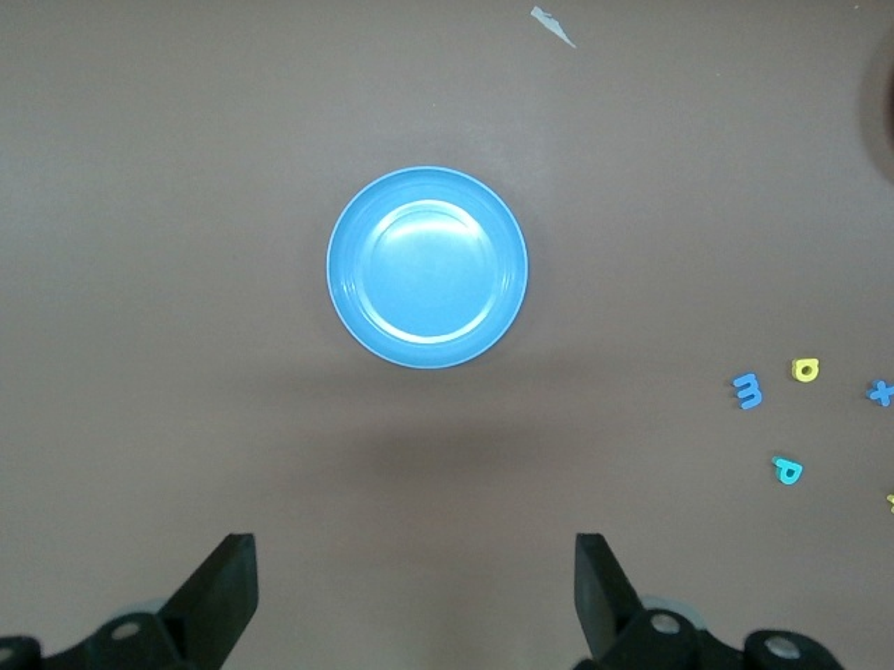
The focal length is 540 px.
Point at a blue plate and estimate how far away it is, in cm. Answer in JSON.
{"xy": [426, 264], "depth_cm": 54.8}
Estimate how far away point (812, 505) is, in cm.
60.5
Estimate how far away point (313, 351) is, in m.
0.566
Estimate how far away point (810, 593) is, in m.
0.622
